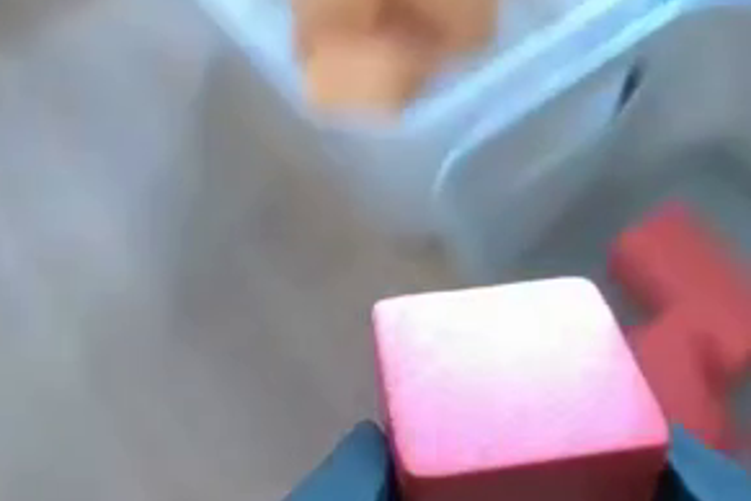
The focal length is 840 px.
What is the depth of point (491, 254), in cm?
31.2
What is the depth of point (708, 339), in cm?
27.7
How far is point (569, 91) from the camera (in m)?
0.275
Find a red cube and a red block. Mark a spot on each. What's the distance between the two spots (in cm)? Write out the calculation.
Red cube: at (669, 352), depth ≈ 27.4 cm
Red block: at (527, 429), depth ≈ 9.3 cm
Difference across the image ≈ 6.7 cm
Depth difference = 27.4 - 9.3 = 18.1 cm
Total distance = sqrt(difference across the image^2 + depth difference^2) = sqrt(6.7^2 + 18.1^2) = 19.3 cm
